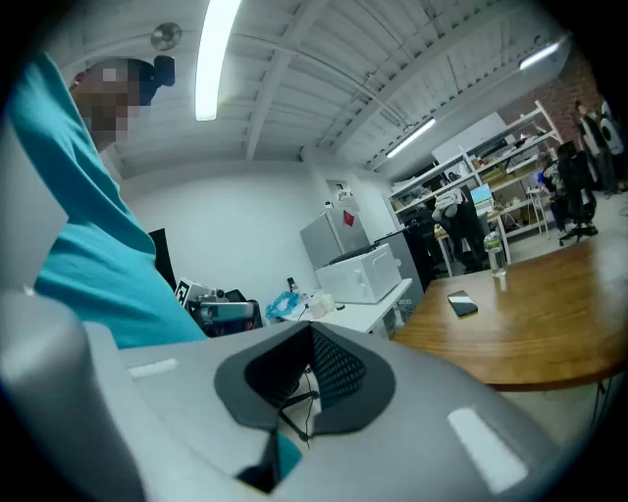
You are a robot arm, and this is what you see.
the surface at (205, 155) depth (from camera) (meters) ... 1.47
